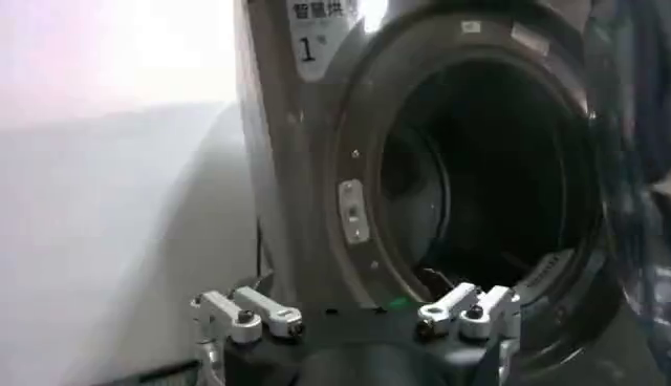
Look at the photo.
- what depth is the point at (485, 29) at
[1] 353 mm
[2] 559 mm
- [2]
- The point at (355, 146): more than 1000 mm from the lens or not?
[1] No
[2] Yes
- [1]
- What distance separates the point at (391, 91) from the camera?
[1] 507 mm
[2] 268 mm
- [1]
